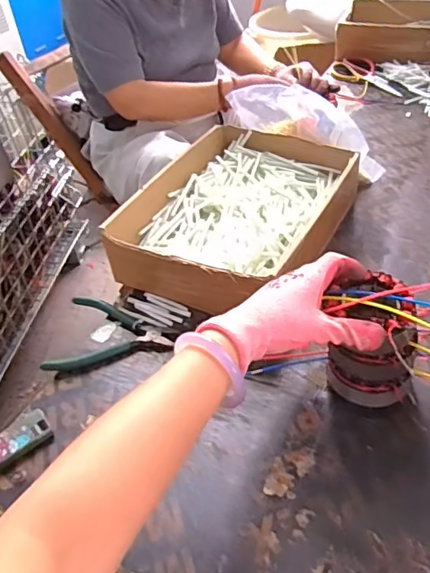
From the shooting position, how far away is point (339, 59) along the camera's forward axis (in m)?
1.171

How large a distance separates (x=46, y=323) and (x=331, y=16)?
45.55 inches

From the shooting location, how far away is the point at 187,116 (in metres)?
1.080

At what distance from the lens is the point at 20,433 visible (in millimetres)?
564

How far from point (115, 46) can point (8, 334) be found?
2.253 ft

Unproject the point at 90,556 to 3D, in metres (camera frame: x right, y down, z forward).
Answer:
(-0.069, 0.148, 0.330)

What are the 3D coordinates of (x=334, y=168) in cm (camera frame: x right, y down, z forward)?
(18.3, -18.5, 79.4)

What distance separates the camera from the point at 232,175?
791 millimetres

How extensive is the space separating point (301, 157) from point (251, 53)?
1.572 feet

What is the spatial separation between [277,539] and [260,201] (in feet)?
1.357

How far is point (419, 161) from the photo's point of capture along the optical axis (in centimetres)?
88.0

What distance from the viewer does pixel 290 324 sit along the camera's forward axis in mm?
456

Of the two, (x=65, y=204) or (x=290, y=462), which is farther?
(x=65, y=204)

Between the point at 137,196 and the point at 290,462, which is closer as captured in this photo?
the point at 290,462

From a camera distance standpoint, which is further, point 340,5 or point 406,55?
point 340,5

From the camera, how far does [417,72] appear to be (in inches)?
42.68

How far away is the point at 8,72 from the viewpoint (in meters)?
1.148

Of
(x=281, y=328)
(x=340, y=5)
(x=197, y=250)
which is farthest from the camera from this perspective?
(x=340, y=5)

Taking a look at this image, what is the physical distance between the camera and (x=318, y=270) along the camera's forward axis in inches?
19.30

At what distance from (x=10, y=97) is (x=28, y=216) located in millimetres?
285

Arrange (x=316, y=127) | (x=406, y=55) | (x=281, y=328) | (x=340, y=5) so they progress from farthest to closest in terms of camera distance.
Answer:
(x=340, y=5)
(x=406, y=55)
(x=316, y=127)
(x=281, y=328)

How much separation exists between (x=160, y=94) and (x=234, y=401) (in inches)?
29.97

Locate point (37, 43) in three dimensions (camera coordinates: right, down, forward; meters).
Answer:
(-0.647, -0.903, 1.892)
